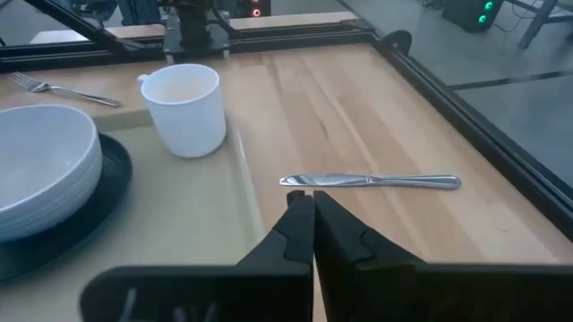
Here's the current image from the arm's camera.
What's the z-distance of the knife from the camera?
=> ~35.0 cm.
Before I go further, how long is the cup?
=> ~11.6 cm.
Determine whether the cup is narrower than 3.8 cm. Write 1 for yes and 0 for no.
=> 0
